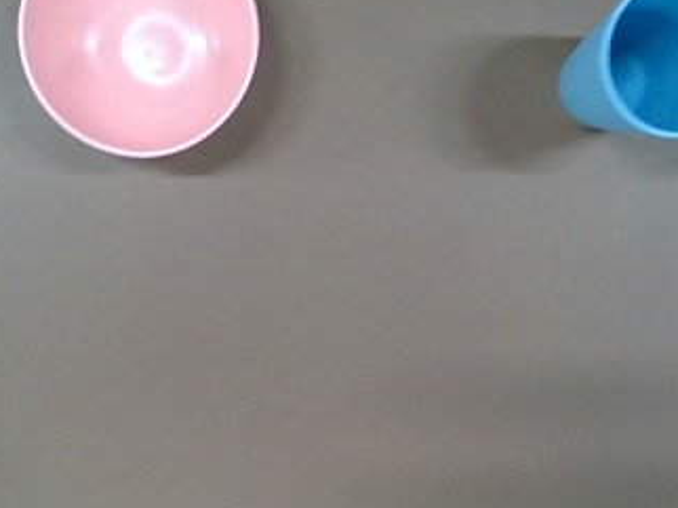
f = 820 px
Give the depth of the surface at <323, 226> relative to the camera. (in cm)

53.0

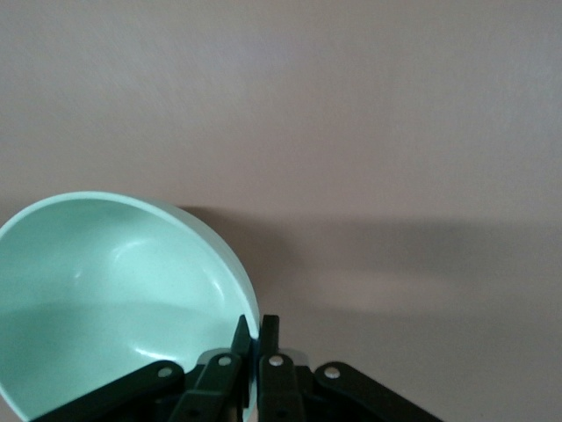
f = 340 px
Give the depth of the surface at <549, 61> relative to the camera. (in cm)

17.8

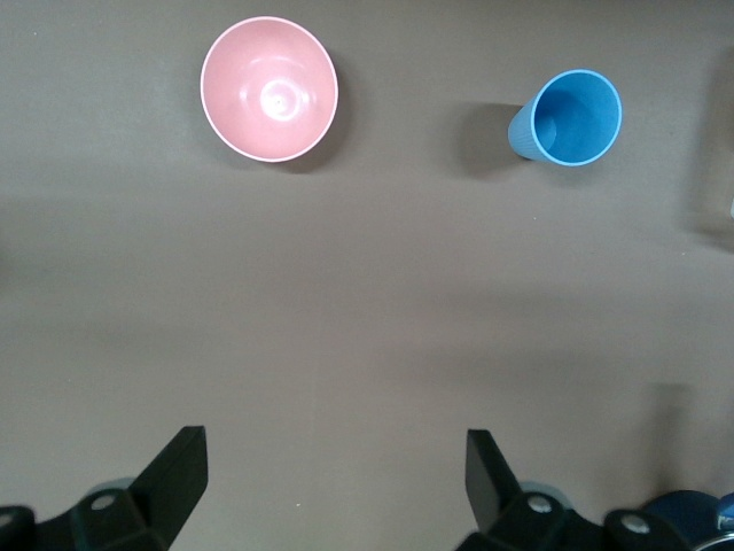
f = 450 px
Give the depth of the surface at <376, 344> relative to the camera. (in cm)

54.3

